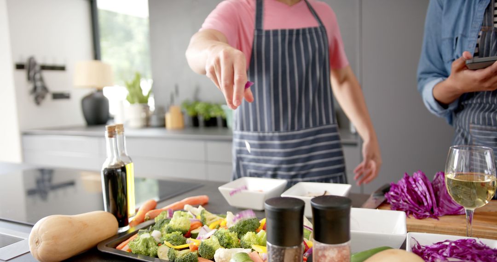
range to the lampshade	3.5 meters
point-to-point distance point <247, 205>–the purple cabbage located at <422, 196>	0.4 meters
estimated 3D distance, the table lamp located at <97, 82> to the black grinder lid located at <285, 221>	2.9 meters
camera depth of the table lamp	3.6 meters
